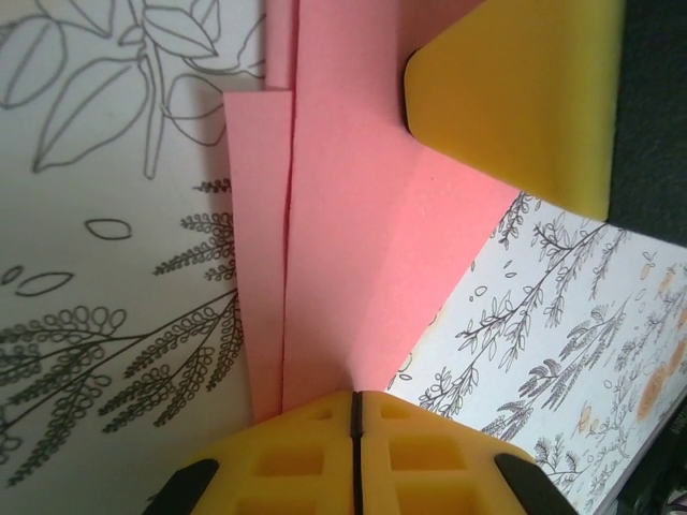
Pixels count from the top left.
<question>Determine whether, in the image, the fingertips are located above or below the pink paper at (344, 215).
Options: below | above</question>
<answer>below</answer>
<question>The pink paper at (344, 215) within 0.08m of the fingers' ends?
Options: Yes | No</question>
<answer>Yes</answer>
